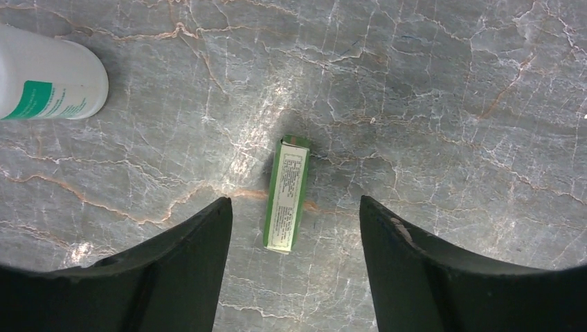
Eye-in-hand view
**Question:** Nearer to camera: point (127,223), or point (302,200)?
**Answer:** point (302,200)

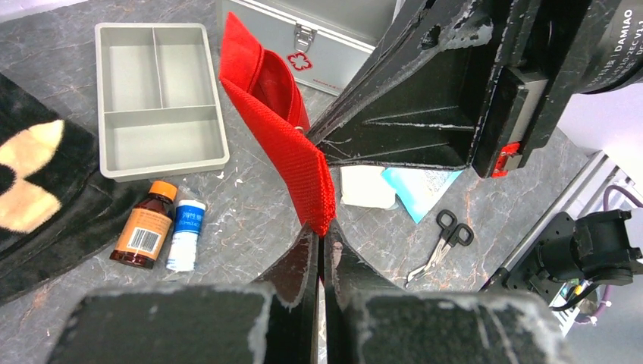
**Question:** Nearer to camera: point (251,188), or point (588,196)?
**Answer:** point (251,188)

